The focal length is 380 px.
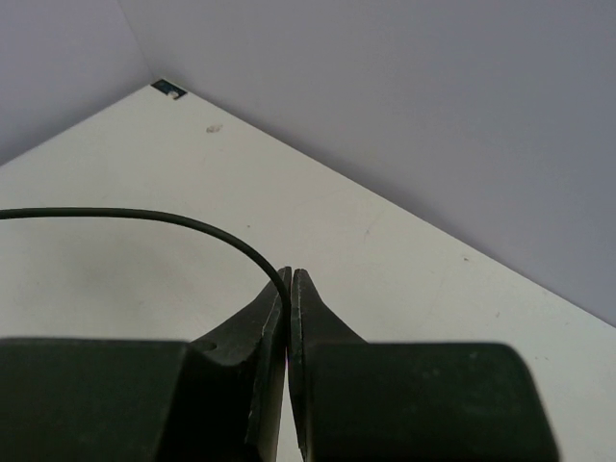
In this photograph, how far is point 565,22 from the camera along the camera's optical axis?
283 mm

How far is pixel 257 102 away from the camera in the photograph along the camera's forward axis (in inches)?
26.32

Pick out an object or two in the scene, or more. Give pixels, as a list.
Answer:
- cord (192, 223)

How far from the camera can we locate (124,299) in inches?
19.87

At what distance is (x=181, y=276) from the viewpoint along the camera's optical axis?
0.518m

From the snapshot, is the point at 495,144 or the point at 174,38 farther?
the point at 174,38

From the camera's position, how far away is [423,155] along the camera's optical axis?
47.1 centimetres

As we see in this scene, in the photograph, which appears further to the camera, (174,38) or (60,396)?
(174,38)

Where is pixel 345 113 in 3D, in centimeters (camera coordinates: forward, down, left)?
(52.5, -17.2, -5.1)

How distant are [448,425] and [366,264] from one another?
18.65 inches

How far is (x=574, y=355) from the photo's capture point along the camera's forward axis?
15.70 inches

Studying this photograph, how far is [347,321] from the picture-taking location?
92 millimetres

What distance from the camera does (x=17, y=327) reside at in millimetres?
495

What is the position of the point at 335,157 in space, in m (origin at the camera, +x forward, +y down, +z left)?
(0.608, -0.128, -0.044)

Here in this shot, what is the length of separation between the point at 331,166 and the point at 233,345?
574mm

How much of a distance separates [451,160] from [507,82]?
4.54 inches

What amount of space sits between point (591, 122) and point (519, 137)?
2.41 inches

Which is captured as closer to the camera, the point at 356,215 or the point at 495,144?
the point at 495,144
